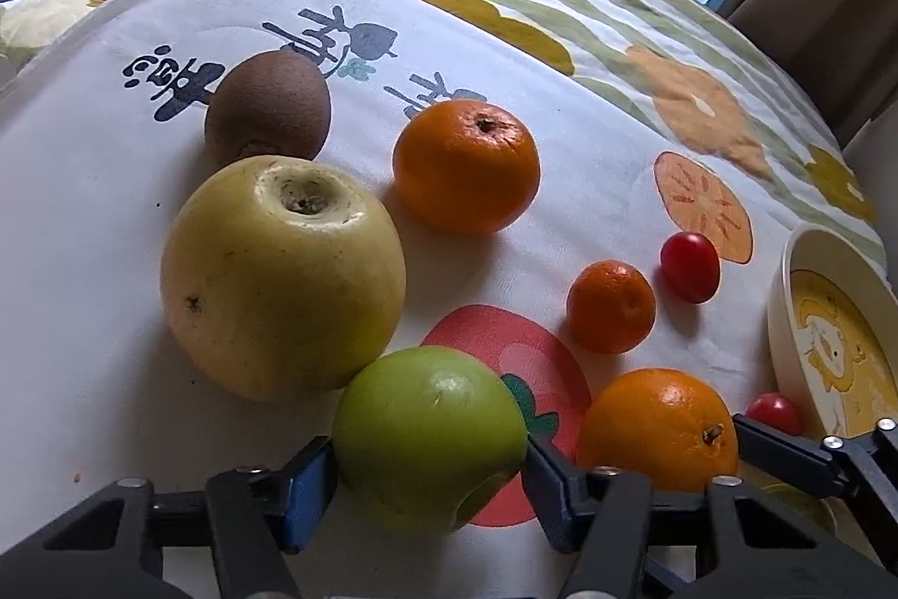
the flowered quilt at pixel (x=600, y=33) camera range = 29.0 inches
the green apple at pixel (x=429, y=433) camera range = 4.8 inches
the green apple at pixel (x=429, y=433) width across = 1.8 inches
